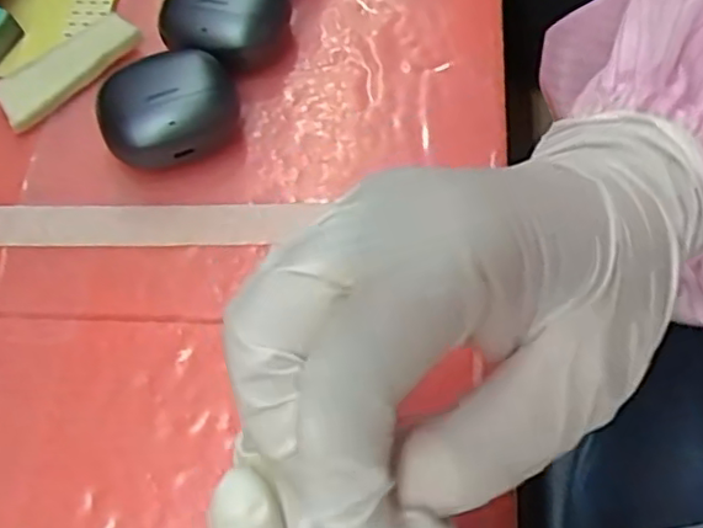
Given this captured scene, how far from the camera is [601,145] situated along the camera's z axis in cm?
20.3

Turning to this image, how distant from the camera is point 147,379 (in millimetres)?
273

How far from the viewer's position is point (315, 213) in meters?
0.303

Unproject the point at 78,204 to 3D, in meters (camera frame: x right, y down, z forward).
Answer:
(-0.115, -0.025, 0.312)

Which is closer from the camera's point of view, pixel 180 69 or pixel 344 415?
pixel 344 415

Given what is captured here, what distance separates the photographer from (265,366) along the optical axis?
0.147 m

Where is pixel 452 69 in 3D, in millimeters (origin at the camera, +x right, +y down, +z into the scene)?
(46, -89, 339)

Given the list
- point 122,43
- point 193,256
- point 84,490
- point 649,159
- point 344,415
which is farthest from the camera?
point 122,43

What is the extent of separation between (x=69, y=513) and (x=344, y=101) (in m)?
0.197

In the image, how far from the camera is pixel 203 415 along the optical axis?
10.42 inches

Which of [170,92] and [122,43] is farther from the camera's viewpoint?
[122,43]

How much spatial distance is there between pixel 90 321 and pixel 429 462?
18.2cm

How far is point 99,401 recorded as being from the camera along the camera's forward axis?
0.271 meters

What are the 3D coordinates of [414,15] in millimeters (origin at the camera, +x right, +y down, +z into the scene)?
(30, -119, 352)

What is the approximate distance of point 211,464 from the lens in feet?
0.840

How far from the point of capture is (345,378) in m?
0.131

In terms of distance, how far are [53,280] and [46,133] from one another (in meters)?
0.072

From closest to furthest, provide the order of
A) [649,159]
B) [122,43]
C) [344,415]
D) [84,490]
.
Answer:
1. [344,415]
2. [649,159]
3. [84,490]
4. [122,43]

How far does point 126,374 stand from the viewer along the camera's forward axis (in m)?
0.275

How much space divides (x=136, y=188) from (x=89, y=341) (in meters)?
0.068

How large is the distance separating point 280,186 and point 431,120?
2.86 inches

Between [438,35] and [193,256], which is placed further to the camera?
[438,35]

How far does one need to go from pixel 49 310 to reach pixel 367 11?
0.654 ft
